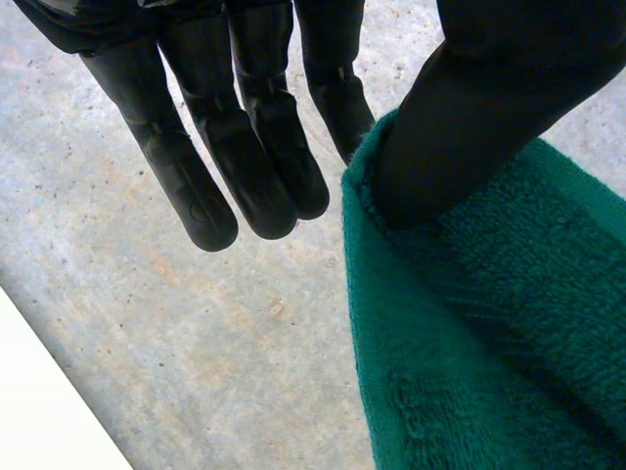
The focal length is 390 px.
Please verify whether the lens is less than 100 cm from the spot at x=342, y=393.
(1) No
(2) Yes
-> 2
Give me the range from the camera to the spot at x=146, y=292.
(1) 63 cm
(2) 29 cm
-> 1
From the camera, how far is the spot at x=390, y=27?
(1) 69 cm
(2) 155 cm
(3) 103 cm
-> 1
